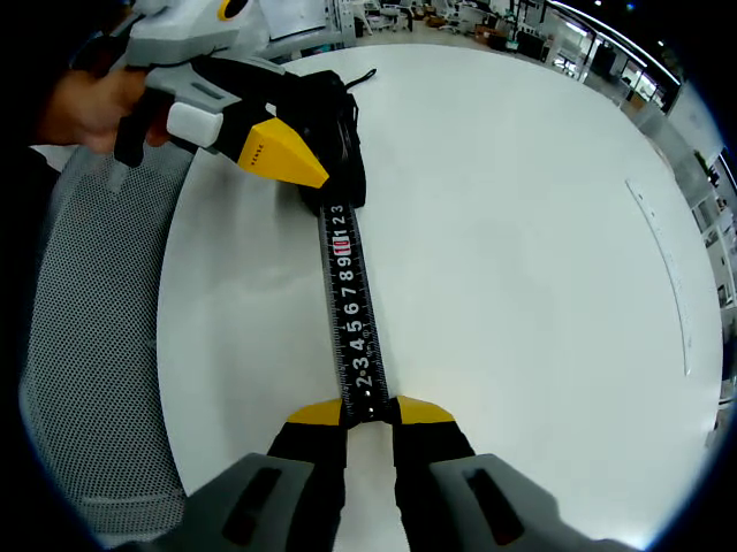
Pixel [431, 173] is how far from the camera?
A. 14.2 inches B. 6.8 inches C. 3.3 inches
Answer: B
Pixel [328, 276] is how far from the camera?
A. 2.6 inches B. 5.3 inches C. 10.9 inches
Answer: B
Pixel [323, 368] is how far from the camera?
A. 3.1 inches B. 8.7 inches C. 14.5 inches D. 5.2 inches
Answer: D
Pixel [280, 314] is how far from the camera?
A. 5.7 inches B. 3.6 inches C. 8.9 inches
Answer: A
